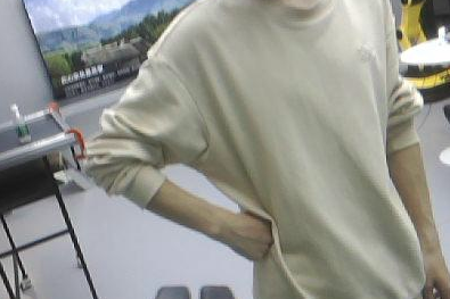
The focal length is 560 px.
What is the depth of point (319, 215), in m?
0.938
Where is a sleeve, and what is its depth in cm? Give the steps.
Location: (154, 129)
Endpoints: (98, 184), (189, 93)
Span in pixels = √((189 - 98)² + (184 - 93)²) = 129 px
Real span ≈ 21.8 cm
Distance = focal length × real span / span in pixels = 560 × 21.8 / 129 = 94.6 cm
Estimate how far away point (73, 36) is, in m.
4.599
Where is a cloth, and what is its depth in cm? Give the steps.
Location: (285, 102)
Endpoints: (174, 22), (421, 254)
Span in pixels = √((421 - 174)² + (254 - 22)²) = 339 px
Real span ≈ 58.9 cm
Distance = focal length × real span / span in pixels = 560 × 58.9 / 339 = 97.3 cm
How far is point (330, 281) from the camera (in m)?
0.977
